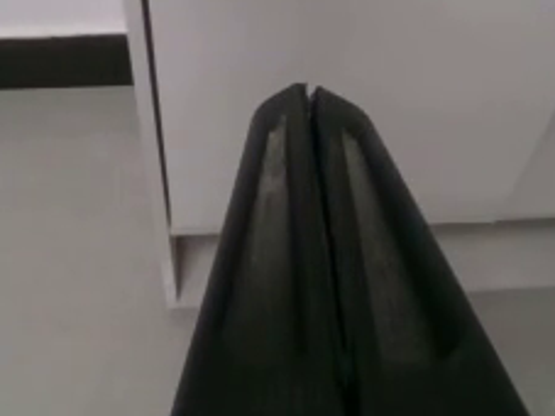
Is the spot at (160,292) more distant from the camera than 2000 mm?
No.
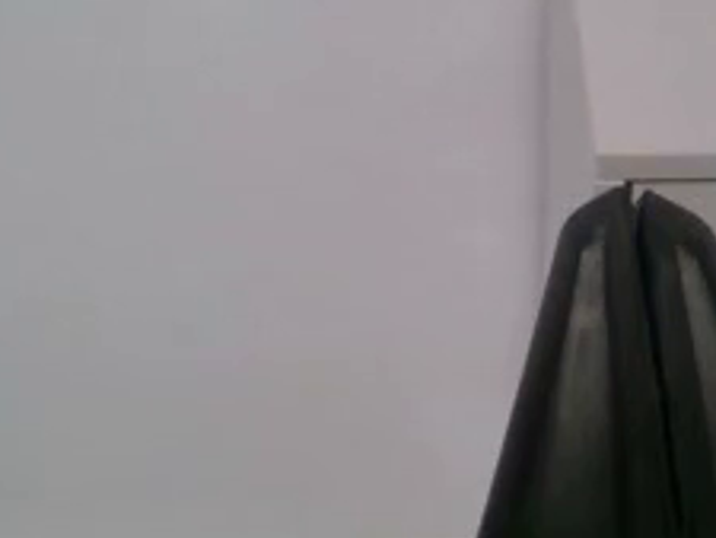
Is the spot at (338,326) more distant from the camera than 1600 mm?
No.
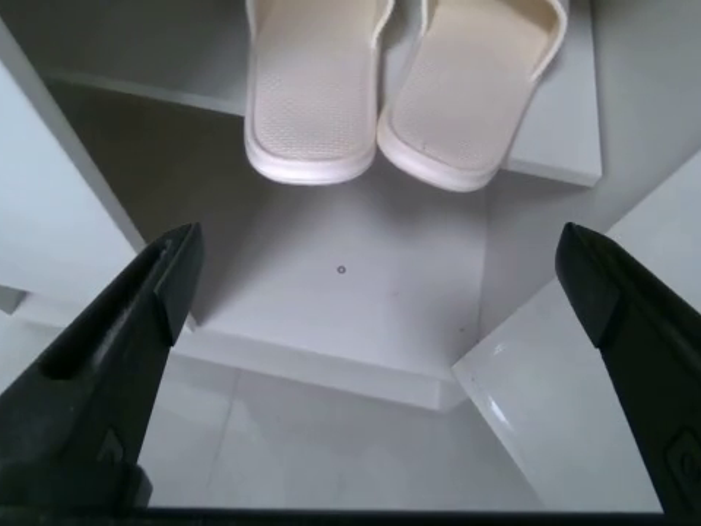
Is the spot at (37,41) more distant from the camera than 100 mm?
Yes.
